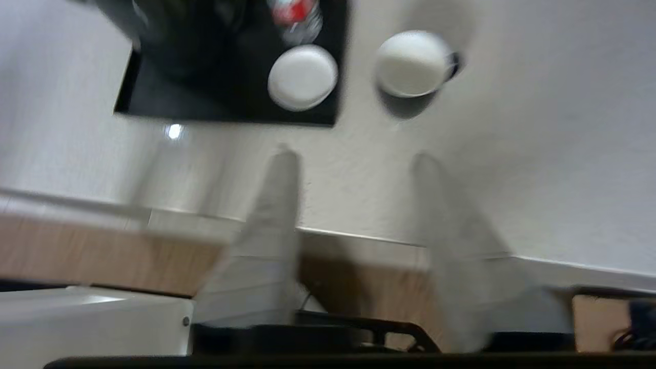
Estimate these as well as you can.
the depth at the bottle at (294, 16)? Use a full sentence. The bottle at (294, 16) sits 458 mm from the camera.
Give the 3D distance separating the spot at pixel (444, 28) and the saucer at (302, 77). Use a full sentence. The segment joining the spot at pixel (444, 28) and the saucer at (302, 77) has a length of 223 mm.
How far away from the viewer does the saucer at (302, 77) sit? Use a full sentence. Along the camera's viewing axis, the saucer at (302, 77) is 500 mm out.
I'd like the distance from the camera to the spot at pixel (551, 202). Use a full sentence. The spot at pixel (551, 202) has a depth from the camera of 427 mm.
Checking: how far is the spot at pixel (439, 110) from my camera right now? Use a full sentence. From the viewpoint of this photo, the spot at pixel (439, 110) is 468 mm away.
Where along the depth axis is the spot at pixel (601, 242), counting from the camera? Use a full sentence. Seen from the camera, the spot at pixel (601, 242) lies at a depth of 410 mm.
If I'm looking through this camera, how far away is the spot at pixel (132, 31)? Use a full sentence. From the viewpoint of this photo, the spot at pixel (132, 31) is 431 mm away.
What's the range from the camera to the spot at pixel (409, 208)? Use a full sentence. From the look of it, the spot at pixel (409, 208) is 448 mm from the camera.
